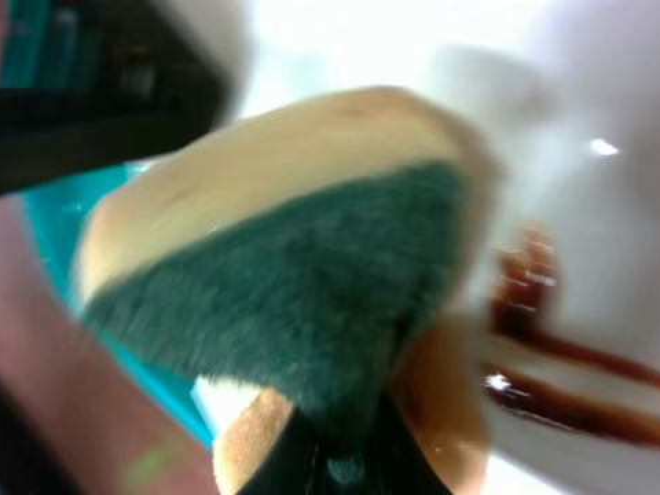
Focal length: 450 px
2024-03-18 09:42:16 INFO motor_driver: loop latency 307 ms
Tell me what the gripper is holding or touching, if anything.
The gripper is holding a sponge with a dark green side and a pale yellow-tan side.

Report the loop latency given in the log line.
The loop latency is 307 ms.

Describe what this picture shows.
A blurry close-up shows a bent sponge with a dark green side and a pale yellow-tan side, next to a glossy white surface smeared with reddish-brown sauce, with something turquoise behind it on the left.

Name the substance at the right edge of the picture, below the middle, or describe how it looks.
It is a glossy, dark reddish-brown smear that looks like sauce.

Can you tell how far the point at x=173, y=453 is from the camera in m? Roughly is fine. Just the number.
0.18

